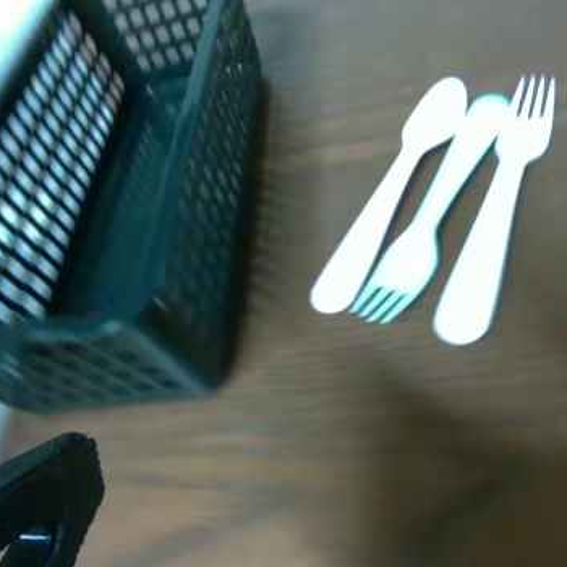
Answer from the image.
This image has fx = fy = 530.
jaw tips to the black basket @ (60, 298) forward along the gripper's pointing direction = 0.185 metres.
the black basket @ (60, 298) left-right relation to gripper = Left.
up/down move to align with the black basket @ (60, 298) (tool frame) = Down 0.052 metres.
